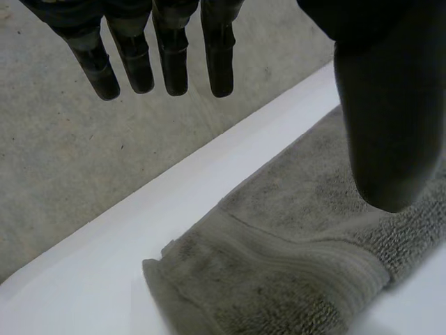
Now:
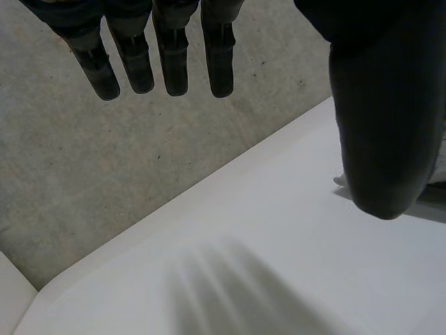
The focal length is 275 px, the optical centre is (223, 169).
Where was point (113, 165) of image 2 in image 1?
[74, 156]
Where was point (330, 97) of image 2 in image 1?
[295, 85]
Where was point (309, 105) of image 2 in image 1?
[274, 93]
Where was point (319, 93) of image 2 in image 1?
[284, 82]
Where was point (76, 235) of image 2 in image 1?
[35, 229]
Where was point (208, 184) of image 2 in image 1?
[174, 173]
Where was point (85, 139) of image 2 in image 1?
[41, 128]
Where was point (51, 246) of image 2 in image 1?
[8, 241]
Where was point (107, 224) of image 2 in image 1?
[69, 217]
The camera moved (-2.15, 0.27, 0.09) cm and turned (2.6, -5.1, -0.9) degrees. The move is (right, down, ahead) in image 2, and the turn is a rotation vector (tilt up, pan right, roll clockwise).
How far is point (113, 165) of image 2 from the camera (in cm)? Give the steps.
Match in image 1: (74, 156)
Lens distortion: small
With the camera's turn undone = (74, 156) rotated by (-2.6, 5.1, 0.9) degrees = (105, 167)
Disparity in x = 105 - 113 = -8 px, too small to triangulate
Estimated depth: about 59.7 cm
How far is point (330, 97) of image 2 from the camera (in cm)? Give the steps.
Match in image 1: (295, 85)
Lens distortion: small
With the camera's turn undone = (295, 85) rotated by (-2.6, 5.1, 0.9) degrees = (322, 98)
Disparity in x = 322 - 330 = -8 px, too small to triangulate
Estimated depth: about 75.4 cm
